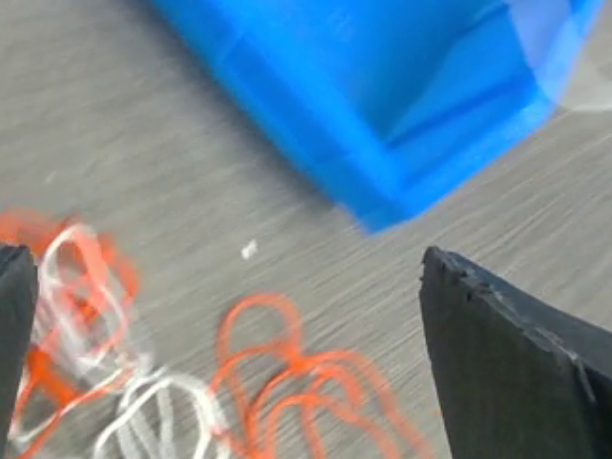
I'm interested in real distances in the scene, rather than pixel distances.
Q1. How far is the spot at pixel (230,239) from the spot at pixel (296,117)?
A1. About 0.063 m apart.

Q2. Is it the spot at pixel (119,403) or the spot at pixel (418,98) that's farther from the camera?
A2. Probably the spot at pixel (418,98).

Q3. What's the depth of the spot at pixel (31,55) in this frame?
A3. It's roughly 0.299 m from the lens.

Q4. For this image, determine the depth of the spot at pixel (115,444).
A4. Maybe 0.279 m.

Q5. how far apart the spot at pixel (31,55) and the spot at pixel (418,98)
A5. Just about 0.222 m.

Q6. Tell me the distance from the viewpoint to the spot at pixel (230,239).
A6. The spot at pixel (230,239) sits about 0.336 m away.

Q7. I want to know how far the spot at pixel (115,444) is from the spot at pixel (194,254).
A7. Close to 0.086 m.

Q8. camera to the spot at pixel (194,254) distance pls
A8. It's 0.323 m away.

